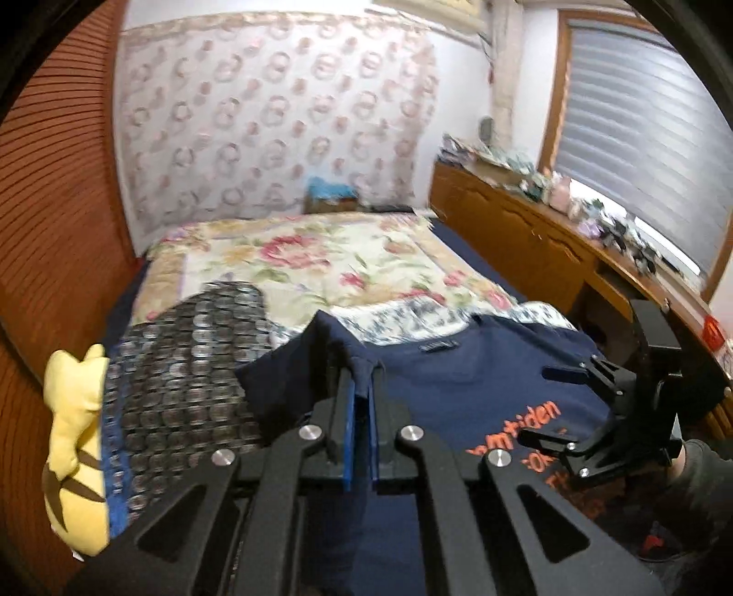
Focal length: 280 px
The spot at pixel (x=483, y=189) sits 66.6 inches from the camera.
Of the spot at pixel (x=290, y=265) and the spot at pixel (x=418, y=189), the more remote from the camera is the spot at pixel (x=418, y=189).
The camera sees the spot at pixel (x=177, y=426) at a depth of 6.9 inches.
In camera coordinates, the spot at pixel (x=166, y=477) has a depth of 5.9 inches.
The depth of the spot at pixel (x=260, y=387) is 6.8 inches.
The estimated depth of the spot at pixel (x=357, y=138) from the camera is 70.1 inches.
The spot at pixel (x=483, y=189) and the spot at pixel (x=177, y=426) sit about 79.0 inches from each other.
